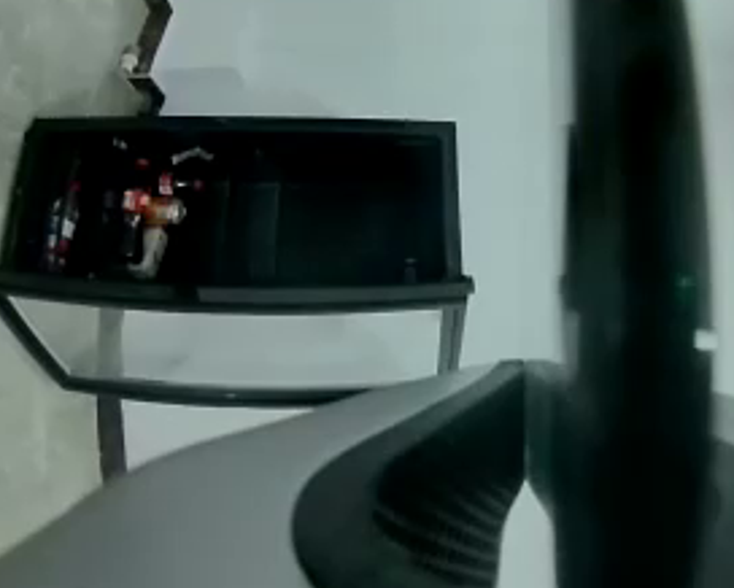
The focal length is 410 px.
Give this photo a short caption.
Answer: Black bin holding a few colourful items
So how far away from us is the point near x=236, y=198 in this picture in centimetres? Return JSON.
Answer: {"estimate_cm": 114.5}
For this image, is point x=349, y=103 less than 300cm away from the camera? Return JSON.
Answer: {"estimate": true}
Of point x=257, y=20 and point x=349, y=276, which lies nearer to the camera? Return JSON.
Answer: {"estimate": "point x=349, y=276"}
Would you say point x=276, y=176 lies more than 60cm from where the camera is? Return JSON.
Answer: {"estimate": true}
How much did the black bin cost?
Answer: Can't tell from the photo.
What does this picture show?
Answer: A dark rectangular bin on a metal frame holds a cluster of small red, orange and white items at its left end, with blurry grey and black gripper parts in the foreground.
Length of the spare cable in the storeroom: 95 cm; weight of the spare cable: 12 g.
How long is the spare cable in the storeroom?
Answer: 95 cm
